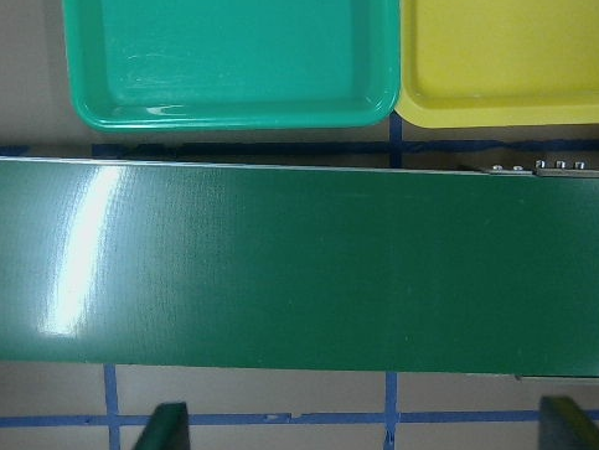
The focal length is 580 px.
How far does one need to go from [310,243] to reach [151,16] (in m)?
0.22

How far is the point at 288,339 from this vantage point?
0.43 metres

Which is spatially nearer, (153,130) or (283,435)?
(153,130)

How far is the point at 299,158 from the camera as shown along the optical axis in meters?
0.47

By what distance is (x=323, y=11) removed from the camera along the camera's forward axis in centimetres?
44.5

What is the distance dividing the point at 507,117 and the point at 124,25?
0.31 m

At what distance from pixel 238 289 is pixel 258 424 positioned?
162mm

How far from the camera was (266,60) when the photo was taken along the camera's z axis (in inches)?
17.89

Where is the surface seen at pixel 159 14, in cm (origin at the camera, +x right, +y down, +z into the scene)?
(-11.0, -16.5, 45.0)

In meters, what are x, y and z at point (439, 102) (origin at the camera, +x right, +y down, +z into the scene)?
(0.111, -0.097, 0.452)

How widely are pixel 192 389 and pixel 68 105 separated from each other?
262 millimetres

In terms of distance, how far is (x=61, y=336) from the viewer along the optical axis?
43.1cm

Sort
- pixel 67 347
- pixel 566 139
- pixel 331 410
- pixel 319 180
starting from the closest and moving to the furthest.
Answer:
1. pixel 319 180
2. pixel 67 347
3. pixel 566 139
4. pixel 331 410

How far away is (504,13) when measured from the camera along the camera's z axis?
17.54 inches

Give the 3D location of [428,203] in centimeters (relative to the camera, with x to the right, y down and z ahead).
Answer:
(9.1, -1.5, 40.6)

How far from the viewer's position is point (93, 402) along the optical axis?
1.703 ft

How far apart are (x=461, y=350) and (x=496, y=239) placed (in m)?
0.09

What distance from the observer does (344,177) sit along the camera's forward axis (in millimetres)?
404

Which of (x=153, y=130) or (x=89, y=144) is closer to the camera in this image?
(x=153, y=130)

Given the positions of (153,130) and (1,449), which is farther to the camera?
(1,449)

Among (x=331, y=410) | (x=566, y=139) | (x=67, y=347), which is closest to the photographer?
(x=67, y=347)

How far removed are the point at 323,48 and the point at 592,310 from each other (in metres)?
0.28

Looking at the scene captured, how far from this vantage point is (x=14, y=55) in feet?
1.51
